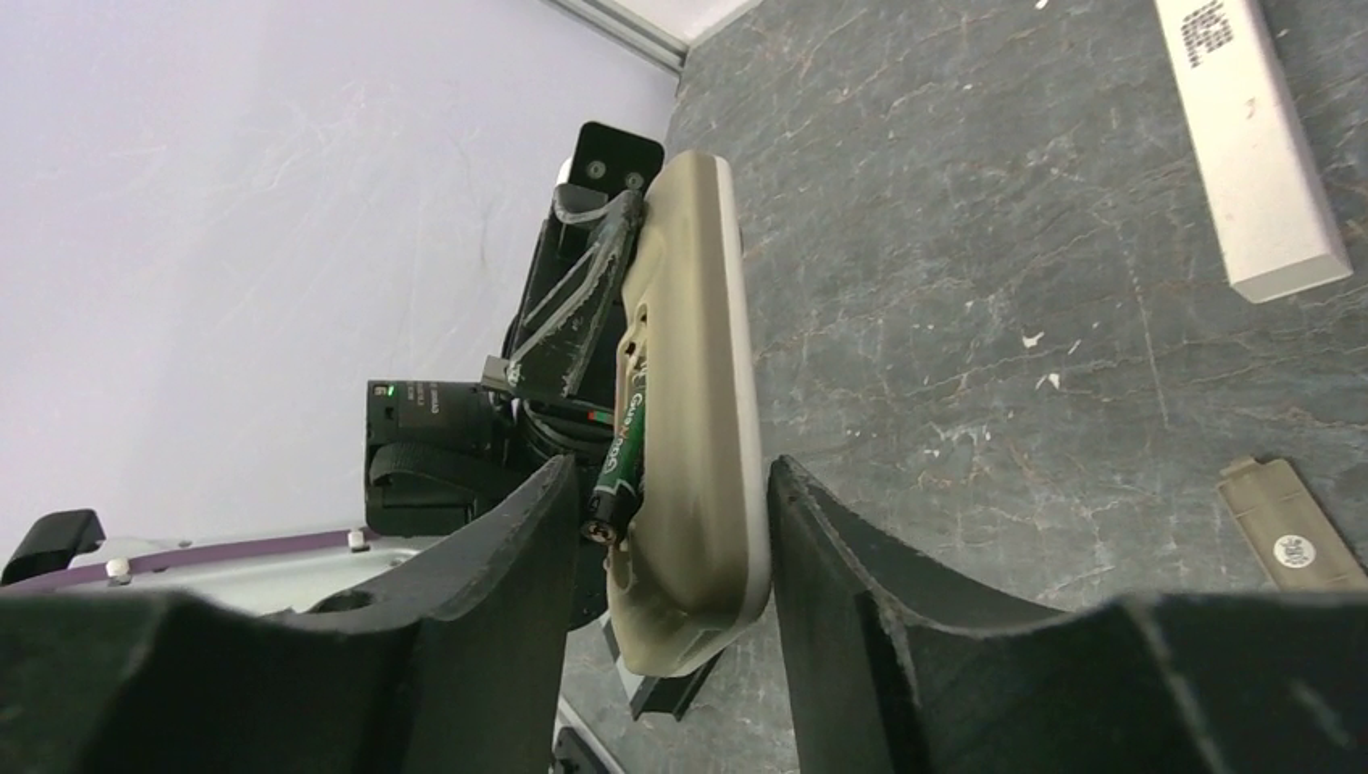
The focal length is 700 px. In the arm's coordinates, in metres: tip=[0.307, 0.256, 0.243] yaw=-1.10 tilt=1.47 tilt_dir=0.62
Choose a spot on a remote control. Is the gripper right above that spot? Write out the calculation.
Remote control: pixel (696, 403)
Where the gripper would land: (673, 467)
Offset right in the image ≈ 0.017 m
Offset up in the image ≈ 0.006 m
Image right, in the arm's axes = (cos(yaw), sin(yaw)) = (cos(-1.10), sin(-1.10)) = (0.454, -0.891)
Image up, in the arm's axes = (-sin(yaw), cos(yaw)) = (0.891, 0.454)
Move = offset right × image right + offset up × image up = 0.017 × (0.454, -0.891) + 0.006 × (0.891, 0.454) = (0.013, -0.012) m
Goal = tip + move = (0.307, 0.256) + (0.013, -0.012) = (0.320, 0.244) m
Distance to move = √(0.013² + (-0.012)²) = 0.018 m
Lined up (within 0.02 m)? 0.018 < 0.02, so yes
